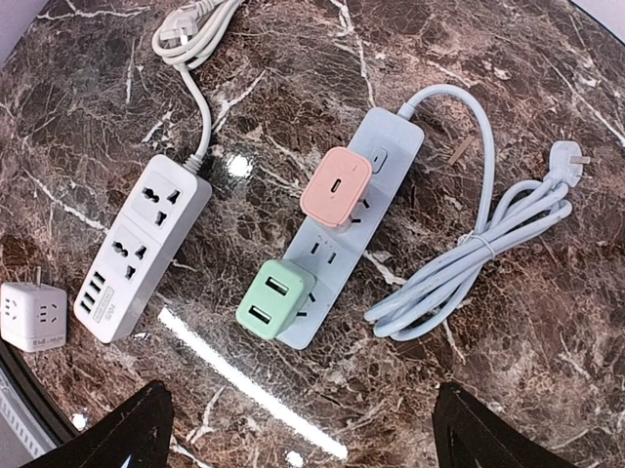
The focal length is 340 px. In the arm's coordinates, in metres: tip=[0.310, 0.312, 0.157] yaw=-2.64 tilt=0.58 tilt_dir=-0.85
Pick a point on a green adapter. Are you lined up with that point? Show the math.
Green adapter: at (280, 288)
Where the gripper would land: (333, 328)
Offset right in the picture ≈ -0.024 m
Offset up in the picture ≈ 0.034 m
Picture right, in the arm's axes = (cos(yaw), sin(yaw)) = (cos(-2.64), sin(-2.64)) = (-0.877, -0.481)
Picture up, in the arm's axes = (-sin(yaw), cos(yaw)) = (0.481, -0.877)
Move = offset right × picture right + offset up × picture up = -0.024 × (-0.877, -0.481) + 0.034 × (0.481, -0.877) = (0.037, -0.018) m
New position = tip + move = (0.310, 0.312) + (0.037, -0.018) = (0.347, 0.294) m
Length of the move = √(0.037² + (-0.018)²) = 0.041 m
Lined up (within 0.02 m)? 0.041 ≥ 0.02, so no
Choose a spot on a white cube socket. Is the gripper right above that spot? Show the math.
White cube socket: at (33, 316)
Where the gripper would land: (333, 328)
Offset right in the picture ≈ -0.260 m
Offset up in the picture ≈ -0.004 m
Picture right, in the arm's axes = (cos(yaw), sin(yaw)) = (cos(-2.64), sin(-2.64)) = (-0.877, -0.481)
Picture up, in the arm's axes = (-sin(yaw), cos(yaw)) = (0.481, -0.877)
Move = offset right × picture right + offset up × picture up = -0.260 × (-0.877, -0.481) + (-0.004) × (0.481, -0.877) = (0.226, 0.129) m
New position = tip + move = (0.310, 0.312) + (0.226, 0.129) = (0.536, 0.441) m
Length of the move = √(0.226² + 0.129²) = 0.260 m
Lined up (within 0.02 m)? 0.260 ≥ 0.02, so no
